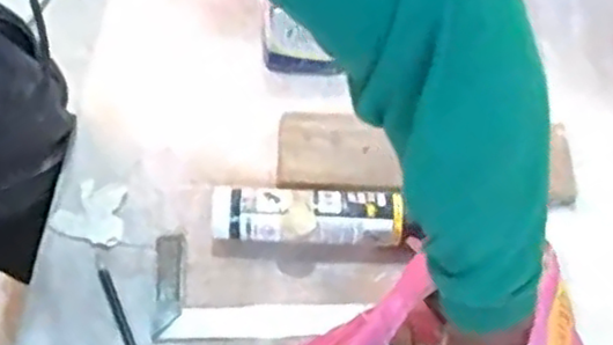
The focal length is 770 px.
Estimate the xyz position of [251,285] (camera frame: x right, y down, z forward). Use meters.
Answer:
(-0.050, 0.103, 0.705)

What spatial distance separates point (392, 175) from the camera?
73.8 cm

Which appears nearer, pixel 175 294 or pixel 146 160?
pixel 175 294

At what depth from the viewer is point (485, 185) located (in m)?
0.378

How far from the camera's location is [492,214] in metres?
0.388

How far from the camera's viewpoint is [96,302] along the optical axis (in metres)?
0.697

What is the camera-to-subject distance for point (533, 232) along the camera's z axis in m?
0.433

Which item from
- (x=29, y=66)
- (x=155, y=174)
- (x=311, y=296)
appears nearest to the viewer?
(x=29, y=66)

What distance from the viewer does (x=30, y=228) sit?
85.0cm

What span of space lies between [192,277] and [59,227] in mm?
145

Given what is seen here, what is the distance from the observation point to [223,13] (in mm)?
929

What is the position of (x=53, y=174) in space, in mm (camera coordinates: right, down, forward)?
(-249, 2, 764)

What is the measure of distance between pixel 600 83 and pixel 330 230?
370 millimetres

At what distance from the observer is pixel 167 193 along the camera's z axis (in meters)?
0.765

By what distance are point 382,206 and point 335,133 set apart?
11.1cm

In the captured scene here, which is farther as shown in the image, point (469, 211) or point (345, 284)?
point (345, 284)

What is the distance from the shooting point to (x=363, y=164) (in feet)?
2.473

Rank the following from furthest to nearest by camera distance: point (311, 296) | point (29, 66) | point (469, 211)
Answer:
1. point (311, 296)
2. point (29, 66)
3. point (469, 211)

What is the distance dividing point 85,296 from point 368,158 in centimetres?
29.6

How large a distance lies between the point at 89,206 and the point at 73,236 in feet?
0.107

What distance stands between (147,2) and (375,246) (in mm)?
447

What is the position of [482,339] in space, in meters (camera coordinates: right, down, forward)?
(0.121, 0.115, 0.530)
